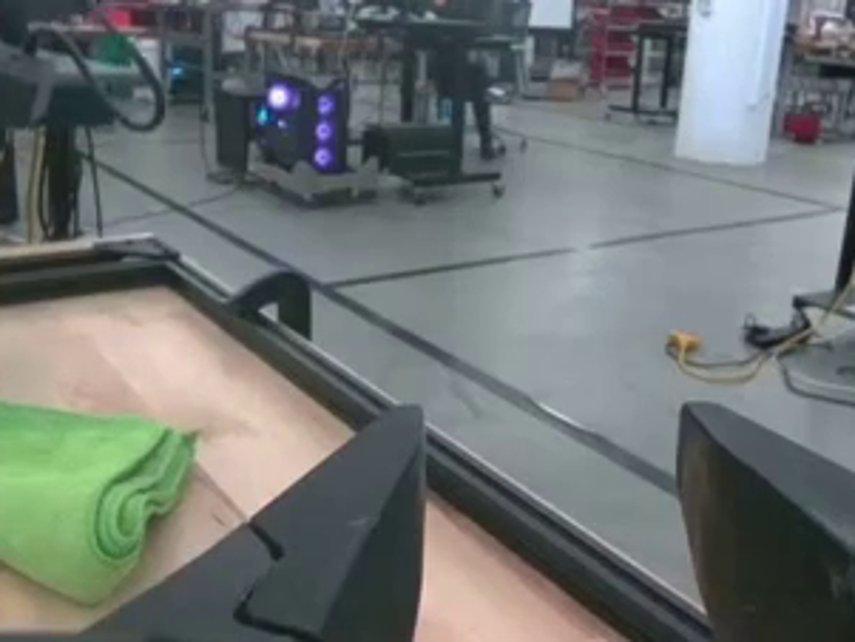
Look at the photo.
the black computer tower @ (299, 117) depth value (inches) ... 177.5
